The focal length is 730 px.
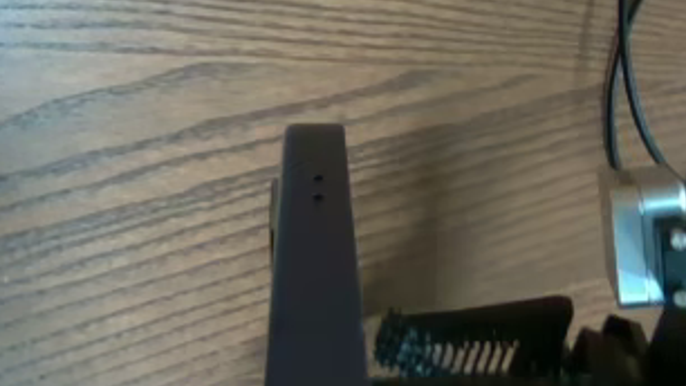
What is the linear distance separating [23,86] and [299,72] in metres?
0.098

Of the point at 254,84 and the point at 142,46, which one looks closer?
the point at 142,46

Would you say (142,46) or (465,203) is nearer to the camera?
(142,46)

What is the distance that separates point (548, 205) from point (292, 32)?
0.195m

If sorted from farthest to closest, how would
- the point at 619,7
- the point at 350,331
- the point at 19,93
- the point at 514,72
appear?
1. the point at 619,7
2. the point at 514,72
3. the point at 19,93
4. the point at 350,331

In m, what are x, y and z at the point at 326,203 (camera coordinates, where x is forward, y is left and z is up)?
(0.109, 0.003, -0.002)

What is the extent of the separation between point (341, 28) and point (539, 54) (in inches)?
4.96

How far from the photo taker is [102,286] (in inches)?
9.19

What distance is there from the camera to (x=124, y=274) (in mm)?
238

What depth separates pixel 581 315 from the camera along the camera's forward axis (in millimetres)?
447

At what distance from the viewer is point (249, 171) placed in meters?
0.262

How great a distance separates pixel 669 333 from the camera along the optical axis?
240mm

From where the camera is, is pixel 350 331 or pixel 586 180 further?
pixel 586 180

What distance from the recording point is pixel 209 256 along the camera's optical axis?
0.259 metres

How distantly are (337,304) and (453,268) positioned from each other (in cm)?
26.8

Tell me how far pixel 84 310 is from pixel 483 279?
0.680ft

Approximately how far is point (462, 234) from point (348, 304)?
267 millimetres

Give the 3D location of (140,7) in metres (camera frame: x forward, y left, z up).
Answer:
(0.224, 0.062, 0.056)

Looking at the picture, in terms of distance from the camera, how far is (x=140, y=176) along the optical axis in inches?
9.24

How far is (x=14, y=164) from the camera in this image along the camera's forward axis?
208 mm

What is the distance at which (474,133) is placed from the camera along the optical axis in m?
0.339

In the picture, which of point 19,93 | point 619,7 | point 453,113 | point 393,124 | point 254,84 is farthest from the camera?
point 619,7

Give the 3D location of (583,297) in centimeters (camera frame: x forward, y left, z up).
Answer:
(44.2, -14.6, -6.4)
